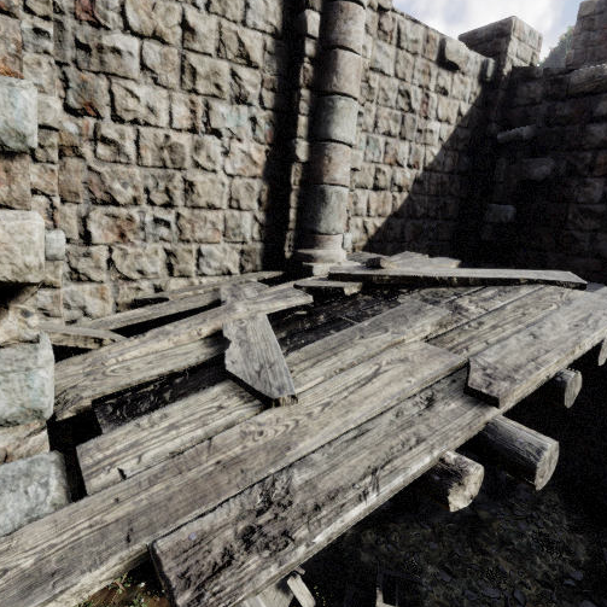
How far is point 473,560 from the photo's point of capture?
6.27m

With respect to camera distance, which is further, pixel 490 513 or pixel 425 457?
pixel 490 513

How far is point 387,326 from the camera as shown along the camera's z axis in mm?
3521

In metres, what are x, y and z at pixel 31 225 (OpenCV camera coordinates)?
(-1.83, -0.53, 2.63)

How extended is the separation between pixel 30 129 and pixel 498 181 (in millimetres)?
8007

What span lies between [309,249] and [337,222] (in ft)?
1.95

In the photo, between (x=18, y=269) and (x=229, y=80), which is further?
(x=229, y=80)

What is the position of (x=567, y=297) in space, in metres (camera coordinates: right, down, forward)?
(2.96, -0.06, 4.32)

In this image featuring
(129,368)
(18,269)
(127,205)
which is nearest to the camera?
(18,269)

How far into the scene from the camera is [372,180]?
23.4ft

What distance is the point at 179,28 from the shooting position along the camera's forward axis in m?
4.74

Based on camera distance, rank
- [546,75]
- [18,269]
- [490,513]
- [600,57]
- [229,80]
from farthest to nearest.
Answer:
[600,57]
[546,75]
[490,513]
[229,80]
[18,269]

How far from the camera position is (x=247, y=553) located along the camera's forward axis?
1.64 meters

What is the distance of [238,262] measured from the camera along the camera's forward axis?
5913 millimetres

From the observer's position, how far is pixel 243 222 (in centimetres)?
581

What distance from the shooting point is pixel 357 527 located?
6.69 m

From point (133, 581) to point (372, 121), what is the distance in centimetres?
829

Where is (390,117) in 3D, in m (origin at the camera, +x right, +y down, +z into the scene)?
(1.57, -3.35, 7.03)

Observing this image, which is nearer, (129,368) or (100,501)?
(100,501)

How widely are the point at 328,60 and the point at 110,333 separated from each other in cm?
471

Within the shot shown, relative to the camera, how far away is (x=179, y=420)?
2.52m

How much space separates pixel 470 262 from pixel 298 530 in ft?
27.9

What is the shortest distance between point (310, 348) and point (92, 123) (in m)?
3.65
